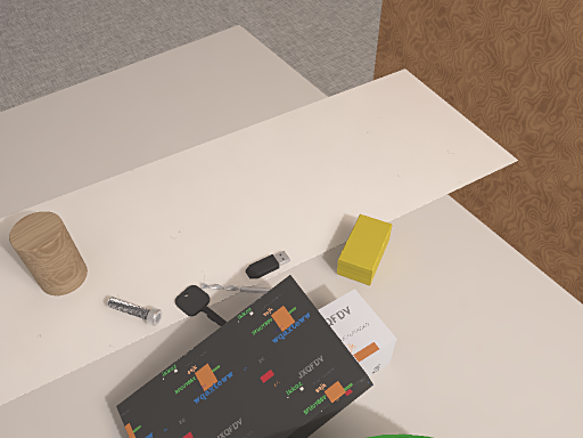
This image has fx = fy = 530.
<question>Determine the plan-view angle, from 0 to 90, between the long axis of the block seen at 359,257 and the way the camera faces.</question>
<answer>26 deg.</answer>
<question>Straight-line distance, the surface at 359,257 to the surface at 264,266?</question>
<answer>9 centimeters.</answer>
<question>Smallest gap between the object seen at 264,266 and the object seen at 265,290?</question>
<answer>1 centimeter.</answer>
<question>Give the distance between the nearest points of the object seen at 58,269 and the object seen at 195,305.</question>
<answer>9 centimeters.</answer>
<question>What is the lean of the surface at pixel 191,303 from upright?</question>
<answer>90 deg.</answer>
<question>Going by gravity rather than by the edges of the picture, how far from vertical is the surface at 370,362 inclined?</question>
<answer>1 deg.</answer>
